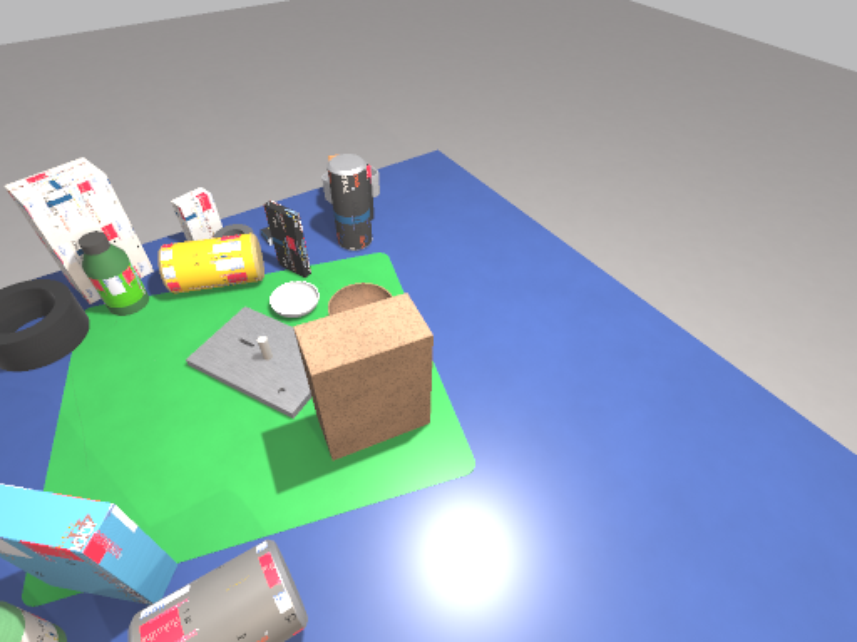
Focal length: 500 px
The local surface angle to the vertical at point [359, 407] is 0 deg.
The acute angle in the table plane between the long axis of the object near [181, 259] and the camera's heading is 75 deg.
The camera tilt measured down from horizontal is 47 deg.
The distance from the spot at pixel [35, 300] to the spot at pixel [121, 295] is 10.8 cm.
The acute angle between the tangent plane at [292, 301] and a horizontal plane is 1 deg.
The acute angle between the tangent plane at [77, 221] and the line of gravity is 0 deg.
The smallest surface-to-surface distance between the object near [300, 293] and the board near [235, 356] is 1.0 cm.
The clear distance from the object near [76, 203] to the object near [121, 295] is 1.0 cm.
